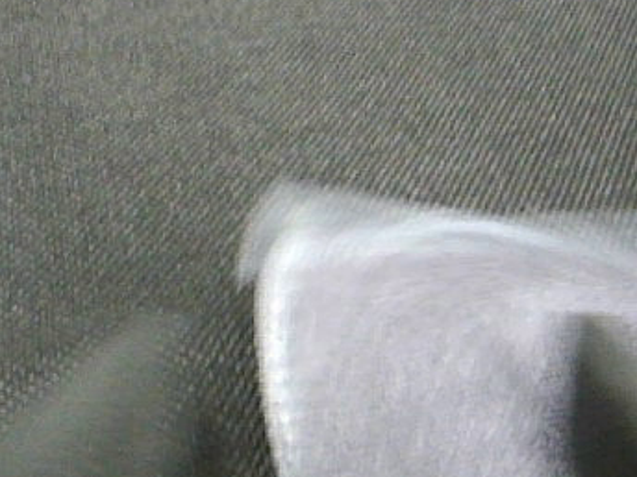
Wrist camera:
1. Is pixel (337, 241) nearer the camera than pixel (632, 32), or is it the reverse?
Pixel (337, 241).
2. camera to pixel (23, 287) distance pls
7.5in.
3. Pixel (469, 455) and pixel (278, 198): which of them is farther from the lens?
Pixel (278, 198).
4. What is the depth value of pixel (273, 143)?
8.5in.
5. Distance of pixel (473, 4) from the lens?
10.0in.
